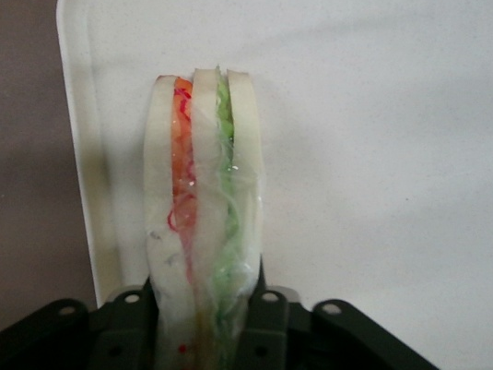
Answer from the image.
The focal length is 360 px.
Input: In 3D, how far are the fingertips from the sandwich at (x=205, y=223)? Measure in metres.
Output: 0.048
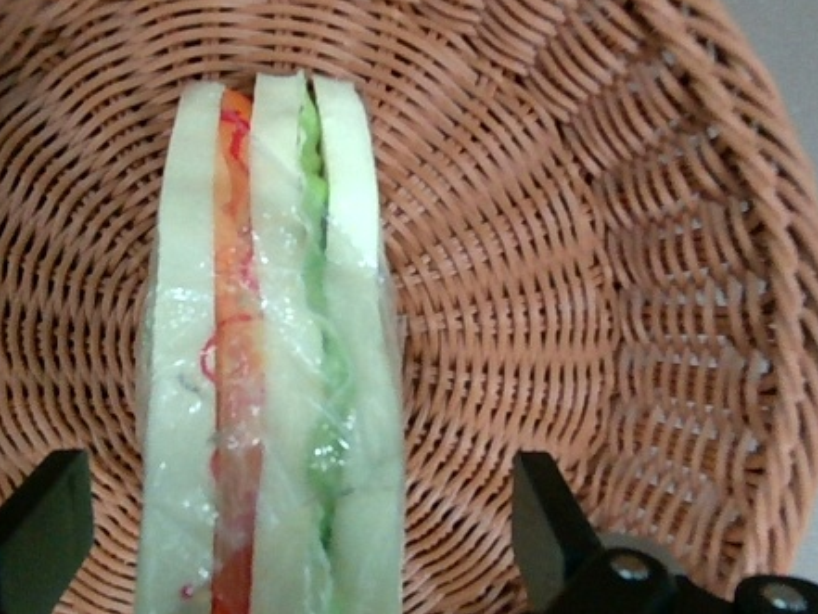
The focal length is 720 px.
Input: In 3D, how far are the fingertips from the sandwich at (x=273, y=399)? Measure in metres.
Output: 0.037
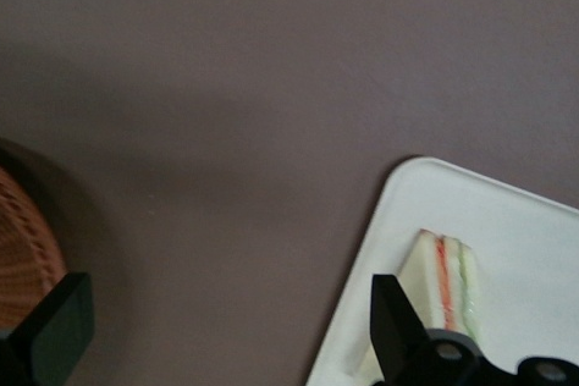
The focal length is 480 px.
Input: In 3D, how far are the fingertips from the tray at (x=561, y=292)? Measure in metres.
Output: 0.363
